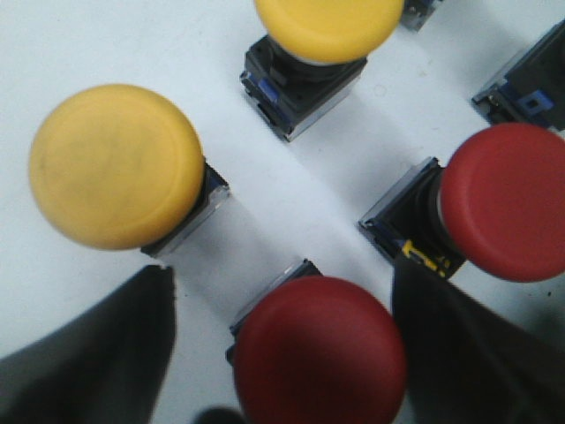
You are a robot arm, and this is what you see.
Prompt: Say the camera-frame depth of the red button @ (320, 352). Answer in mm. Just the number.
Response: 93

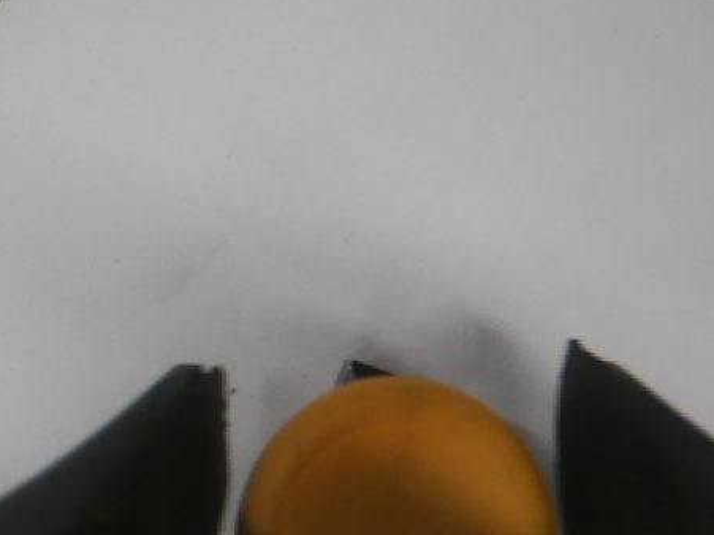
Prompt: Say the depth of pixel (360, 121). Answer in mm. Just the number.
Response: 176

